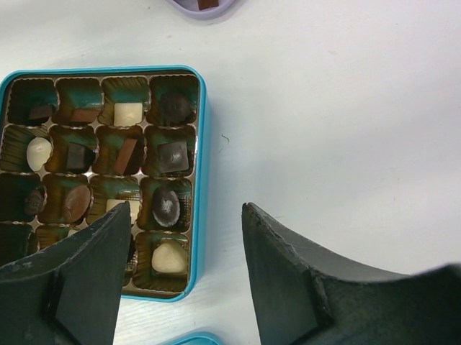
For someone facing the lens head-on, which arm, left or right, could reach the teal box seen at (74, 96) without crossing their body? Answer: Right.
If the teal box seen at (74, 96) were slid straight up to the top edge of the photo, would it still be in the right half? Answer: No.
